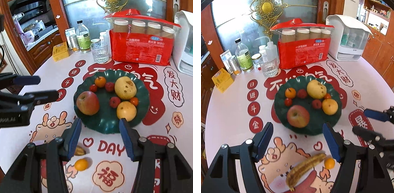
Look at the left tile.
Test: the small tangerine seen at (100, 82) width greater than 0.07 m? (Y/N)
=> N
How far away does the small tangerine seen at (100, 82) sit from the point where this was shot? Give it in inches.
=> About 13.3 in
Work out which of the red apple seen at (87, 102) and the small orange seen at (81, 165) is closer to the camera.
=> The small orange
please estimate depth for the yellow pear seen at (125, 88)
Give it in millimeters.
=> About 268 mm
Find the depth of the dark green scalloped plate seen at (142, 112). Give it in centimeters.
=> About 25.7 cm
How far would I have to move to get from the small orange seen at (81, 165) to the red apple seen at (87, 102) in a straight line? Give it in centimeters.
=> About 16.2 cm
